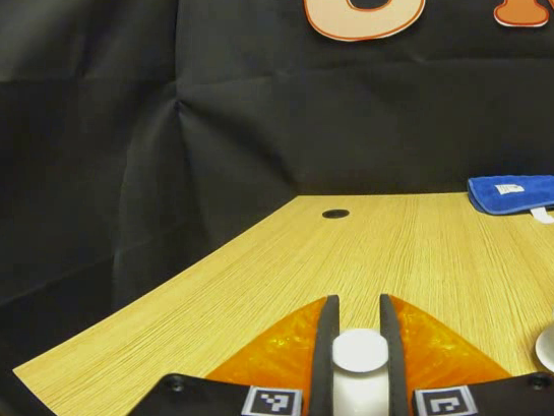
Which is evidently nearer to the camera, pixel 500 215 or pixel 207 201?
pixel 500 215

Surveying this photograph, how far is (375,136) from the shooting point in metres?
0.69

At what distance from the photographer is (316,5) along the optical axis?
59.7 cm

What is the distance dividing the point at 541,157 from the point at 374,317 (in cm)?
56.9

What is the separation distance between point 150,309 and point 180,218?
430 millimetres

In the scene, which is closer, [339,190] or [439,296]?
[439,296]

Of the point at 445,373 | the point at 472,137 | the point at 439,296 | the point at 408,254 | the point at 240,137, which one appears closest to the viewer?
the point at 445,373

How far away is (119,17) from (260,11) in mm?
343

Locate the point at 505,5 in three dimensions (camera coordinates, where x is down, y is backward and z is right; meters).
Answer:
(-0.459, -0.409, 0.440)

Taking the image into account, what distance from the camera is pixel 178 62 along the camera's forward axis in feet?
2.29

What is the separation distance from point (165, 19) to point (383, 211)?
0.72m

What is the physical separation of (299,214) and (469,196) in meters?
0.38

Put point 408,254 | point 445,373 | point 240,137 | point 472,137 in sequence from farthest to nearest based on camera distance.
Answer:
point 240,137 → point 472,137 → point 408,254 → point 445,373

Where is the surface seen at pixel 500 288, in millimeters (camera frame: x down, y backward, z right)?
(119, -305, 250)

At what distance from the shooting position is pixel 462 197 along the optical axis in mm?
646

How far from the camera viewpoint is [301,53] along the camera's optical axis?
2.182ft

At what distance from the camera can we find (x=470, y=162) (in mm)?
617

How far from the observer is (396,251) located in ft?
1.52

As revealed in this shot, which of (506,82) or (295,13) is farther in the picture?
(295,13)

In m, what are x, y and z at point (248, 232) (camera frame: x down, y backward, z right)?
(0.054, -0.624, -0.056)

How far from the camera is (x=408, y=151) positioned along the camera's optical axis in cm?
67.6

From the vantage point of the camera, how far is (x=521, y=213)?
1.622 ft

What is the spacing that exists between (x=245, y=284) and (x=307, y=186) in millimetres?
470
